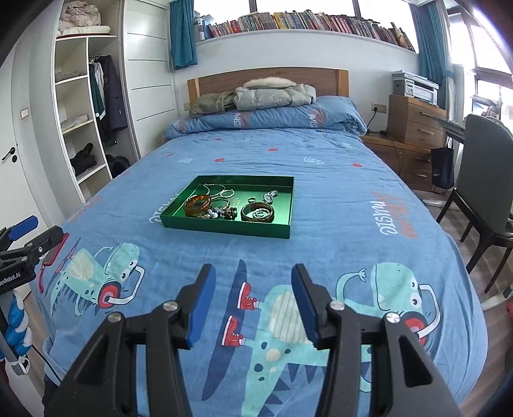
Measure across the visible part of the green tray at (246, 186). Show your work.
Actual span: about 30.5 cm
Edge pixels: (175, 198), (292, 208)
Span in pixels = sqrt((292 - 175)^2 + (208 - 198)^2) = 117 px
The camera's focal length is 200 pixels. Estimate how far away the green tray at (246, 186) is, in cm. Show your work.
Distance = focal length * actual span / span in pixels = 200 * 30.5 / 117 = 52.1 cm
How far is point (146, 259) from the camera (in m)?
0.365
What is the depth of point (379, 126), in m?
1.529
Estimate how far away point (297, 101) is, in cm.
121.3
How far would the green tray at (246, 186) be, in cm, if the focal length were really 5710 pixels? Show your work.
Distance = focal length * actual span / span in pixels = 5710 * 30.5 / 117 = 1488.5 cm
